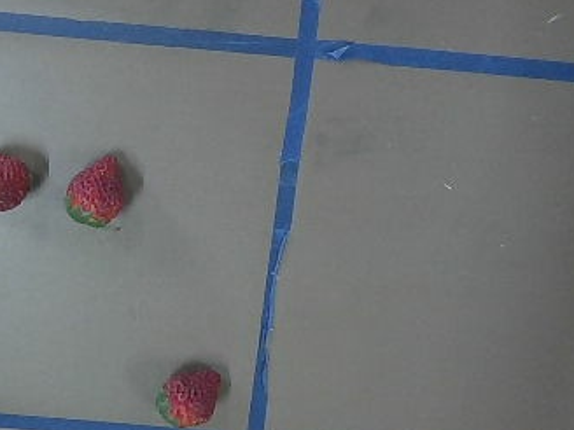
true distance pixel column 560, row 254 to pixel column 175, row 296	21.9 cm
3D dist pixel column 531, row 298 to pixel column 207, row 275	18.6 cm
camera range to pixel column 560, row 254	47.5 cm
